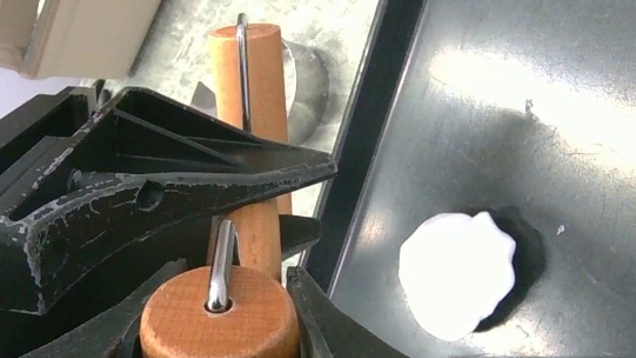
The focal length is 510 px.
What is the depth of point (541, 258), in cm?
25.4
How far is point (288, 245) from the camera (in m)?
0.192
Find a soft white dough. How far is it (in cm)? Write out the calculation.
Position in the image: (455, 259)
Endpoints: (411, 311), (498, 228)
Size in the image = sqrt((498 - 411)^2 + (311 - 228)^2) = 120 px
Physical size ≈ 6.5 cm
Depth = focal length * physical size / size in the image = 510 * 6.5 / 120 = 27.6 cm
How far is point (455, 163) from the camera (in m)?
0.290
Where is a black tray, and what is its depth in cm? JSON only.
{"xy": [544, 112], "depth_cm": 25.3}
